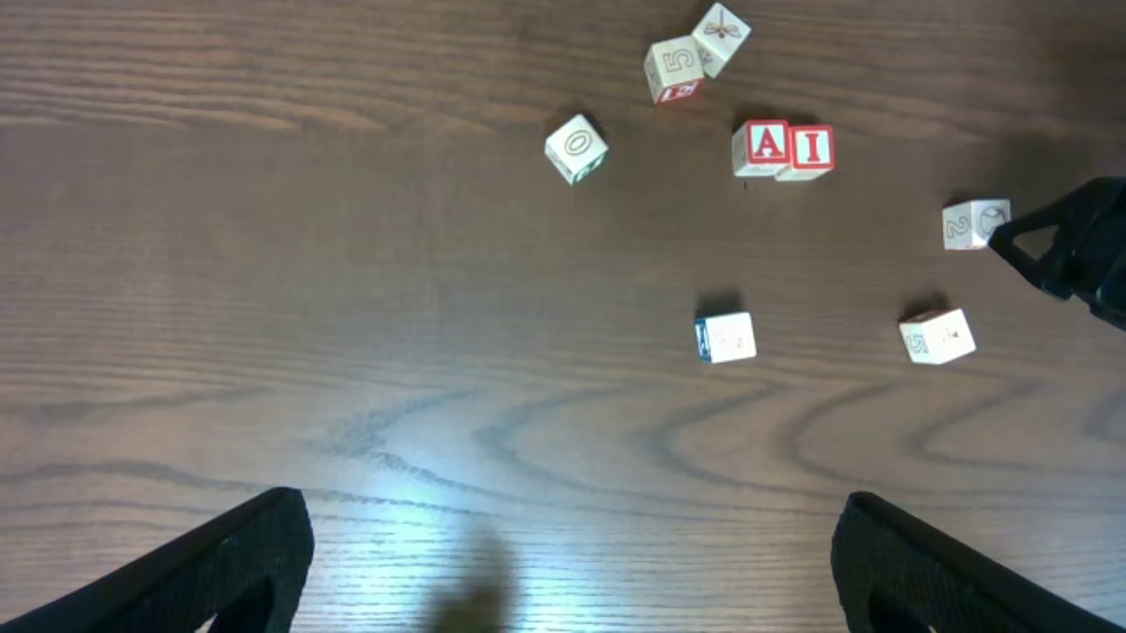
[request] Any idea how wide the block at (x=576, y=148) is, in centimetres?
[reply] 3.5
[request] How far is the block at (x=576, y=148) from me, looking through this camera, in centimetres?
[reply] 37.6
